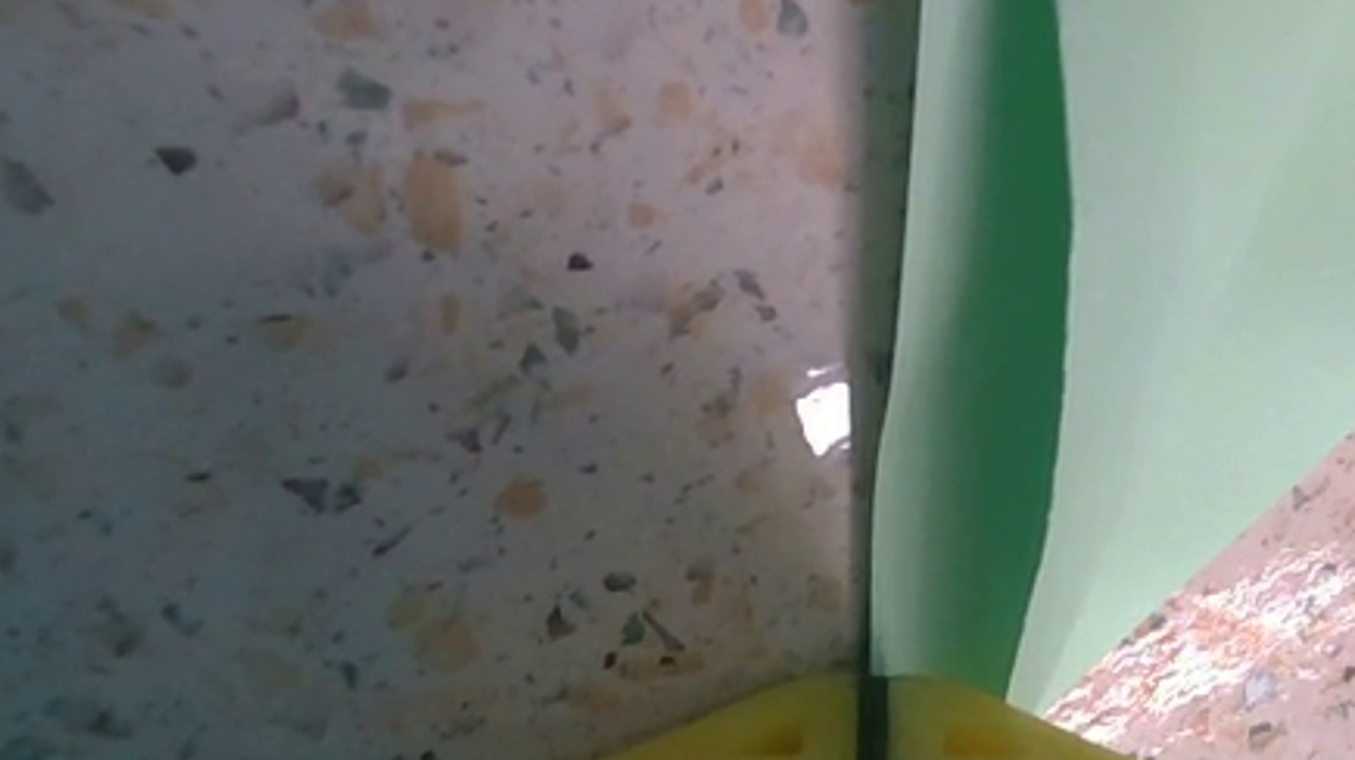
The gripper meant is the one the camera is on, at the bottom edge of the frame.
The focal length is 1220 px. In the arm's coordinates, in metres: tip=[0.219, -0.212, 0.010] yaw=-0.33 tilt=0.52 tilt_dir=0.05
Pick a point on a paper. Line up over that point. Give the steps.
Paper: at (960, 328)
Going straight down, the gripper lands at: (860, 720)
Error right in the image ≈ 0.007 m
Error up in the image ≈ 0.032 m
Image right, in the arm's axes = (cos(yaw), sin(yaw)) = (cos(-0.33), sin(-0.33)) = (0.946, -0.324)
Image up, in the arm's axes = (-sin(yaw), cos(yaw)) = (0.324, 0.946)
Move = error right * image right + error up * image up = 0.007 * (0.946, -0.324) + 0.032 * (0.324, 0.946) = (0.017, 0.028) m
Goal = tip + move = (0.219, -0.212) + (0.017, 0.028) = (0.236, -0.184) m
Distance to move = sqrt(0.017^2 + 0.028^2) = 0.033 m
Lined up before moving (within 0.02 m)? 0.033 >= 0.02, so no
